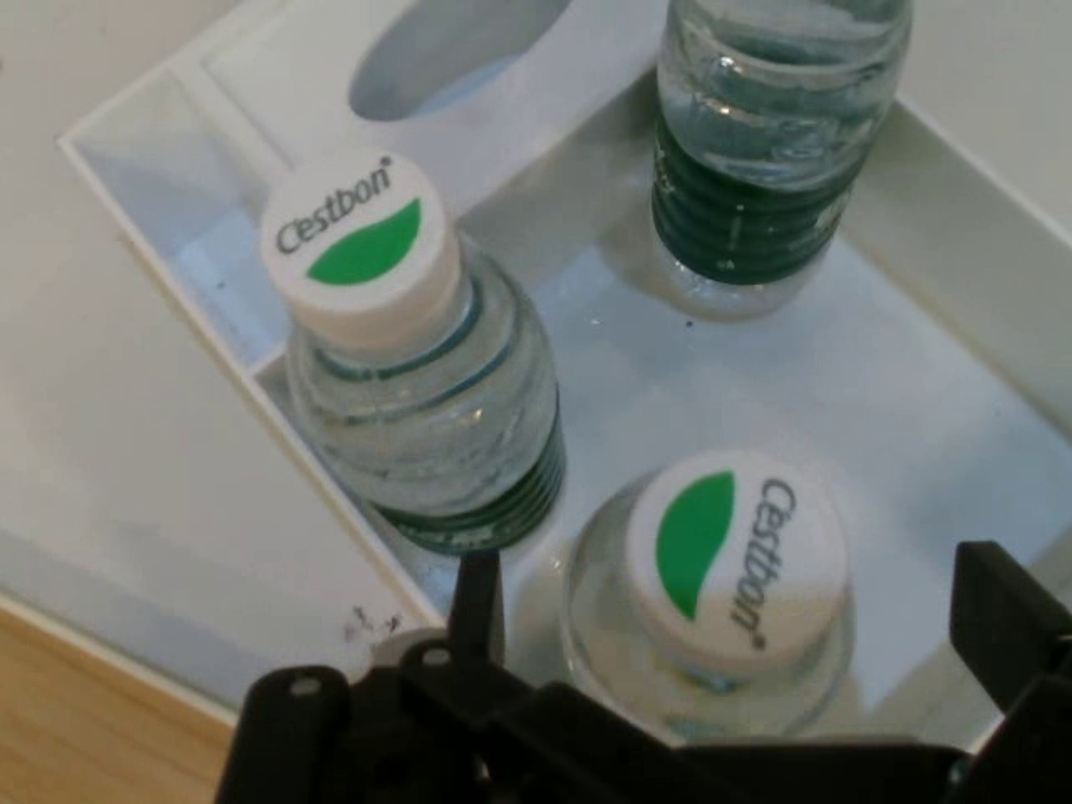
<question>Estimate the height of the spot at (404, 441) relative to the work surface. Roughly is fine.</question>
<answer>141 mm.</answer>
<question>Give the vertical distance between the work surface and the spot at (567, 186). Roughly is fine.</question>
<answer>51 mm.</answer>
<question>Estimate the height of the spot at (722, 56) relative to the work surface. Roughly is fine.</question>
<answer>137 mm.</answer>
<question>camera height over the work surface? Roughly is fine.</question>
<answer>338 mm.</answer>
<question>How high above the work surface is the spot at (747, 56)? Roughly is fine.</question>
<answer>139 mm.</answer>
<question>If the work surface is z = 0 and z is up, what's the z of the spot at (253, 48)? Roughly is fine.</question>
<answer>81 mm.</answer>
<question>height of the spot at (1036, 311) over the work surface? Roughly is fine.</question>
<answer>39 mm.</answer>
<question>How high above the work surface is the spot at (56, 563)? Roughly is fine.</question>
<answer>0 mm.</answer>
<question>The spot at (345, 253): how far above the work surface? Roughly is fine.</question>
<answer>194 mm.</answer>
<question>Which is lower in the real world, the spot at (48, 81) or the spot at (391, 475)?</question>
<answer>The spot at (48, 81).</answer>
